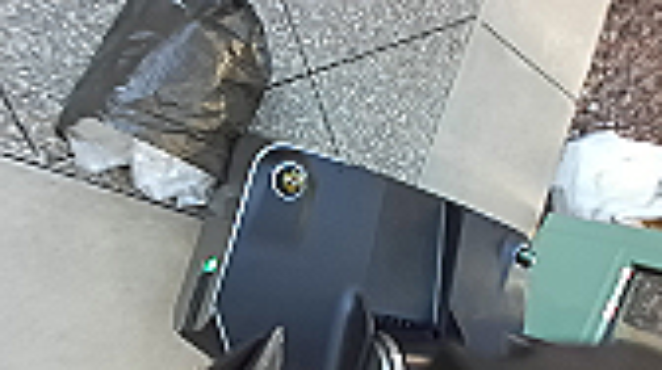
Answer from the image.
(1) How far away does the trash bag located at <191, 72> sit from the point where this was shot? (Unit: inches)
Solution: Looks like 21.4 inches.
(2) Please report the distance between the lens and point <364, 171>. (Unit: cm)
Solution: Somewhere near 63.7 centimetres.
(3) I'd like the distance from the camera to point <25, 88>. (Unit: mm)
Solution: Roughly 634 millimetres.
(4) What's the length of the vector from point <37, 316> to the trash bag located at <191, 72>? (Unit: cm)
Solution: ~54.9 centimetres
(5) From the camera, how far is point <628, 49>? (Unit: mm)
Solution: 1549 millimetres or so.
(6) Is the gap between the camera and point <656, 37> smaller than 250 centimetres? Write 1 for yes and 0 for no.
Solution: 1
